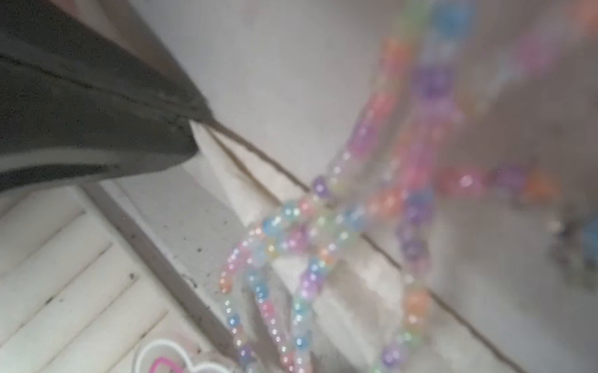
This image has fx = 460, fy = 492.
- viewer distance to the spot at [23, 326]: 12.5 centimeters
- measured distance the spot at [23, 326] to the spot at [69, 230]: 2.6 centimeters
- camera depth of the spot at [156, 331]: 12.2 centimeters
